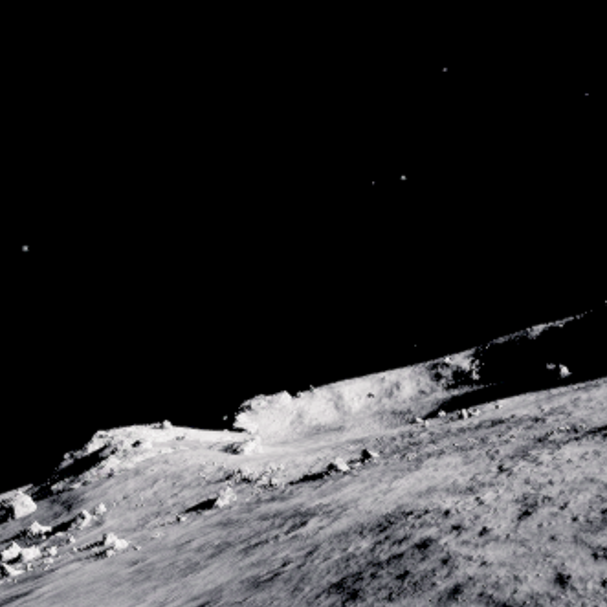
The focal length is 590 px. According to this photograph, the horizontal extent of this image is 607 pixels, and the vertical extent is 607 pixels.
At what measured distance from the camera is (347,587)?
12.4 metres

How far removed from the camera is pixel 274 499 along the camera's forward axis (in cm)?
4567

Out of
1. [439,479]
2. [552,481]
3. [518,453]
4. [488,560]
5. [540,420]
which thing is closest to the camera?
[488,560]

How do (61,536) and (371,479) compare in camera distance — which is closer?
(371,479)

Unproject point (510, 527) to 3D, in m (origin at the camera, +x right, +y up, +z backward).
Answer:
(4.94, -5.33, -13.15)

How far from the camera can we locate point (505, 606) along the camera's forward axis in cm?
821

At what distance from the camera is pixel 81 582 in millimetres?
29101

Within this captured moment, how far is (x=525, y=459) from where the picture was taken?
84.7 feet

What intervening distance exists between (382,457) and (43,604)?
3499 centimetres

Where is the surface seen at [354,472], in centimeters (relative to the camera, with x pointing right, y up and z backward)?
(462, -1425, -4849)

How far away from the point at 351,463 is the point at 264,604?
46.5m

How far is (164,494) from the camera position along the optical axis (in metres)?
70.8

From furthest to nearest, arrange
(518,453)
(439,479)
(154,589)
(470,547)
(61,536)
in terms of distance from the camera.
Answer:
(61,536) > (518,453) > (439,479) > (154,589) > (470,547)

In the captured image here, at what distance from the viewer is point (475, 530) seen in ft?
45.8

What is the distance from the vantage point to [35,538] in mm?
68483

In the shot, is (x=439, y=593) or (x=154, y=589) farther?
(x=154, y=589)

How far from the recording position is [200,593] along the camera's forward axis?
56.0 feet

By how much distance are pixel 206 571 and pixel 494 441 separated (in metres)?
25.1

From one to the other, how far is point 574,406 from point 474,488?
3034 centimetres

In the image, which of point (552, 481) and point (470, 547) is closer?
point (470, 547)

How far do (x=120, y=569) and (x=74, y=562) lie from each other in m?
14.2

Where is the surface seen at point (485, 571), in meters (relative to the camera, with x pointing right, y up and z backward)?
(3.38, -4.96, -10.29)

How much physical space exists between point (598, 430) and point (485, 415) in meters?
43.3
